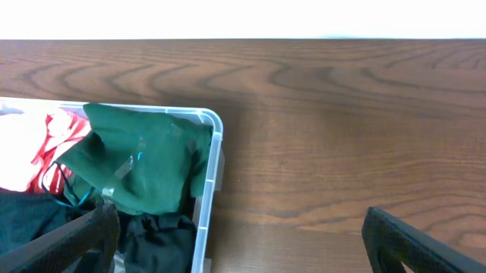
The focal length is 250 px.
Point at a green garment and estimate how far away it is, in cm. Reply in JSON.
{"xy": [139, 158], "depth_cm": 29.7}
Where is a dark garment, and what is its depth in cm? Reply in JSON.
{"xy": [156, 246], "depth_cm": 26.2}
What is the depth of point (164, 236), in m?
0.27
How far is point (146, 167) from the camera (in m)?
0.29
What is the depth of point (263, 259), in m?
0.37
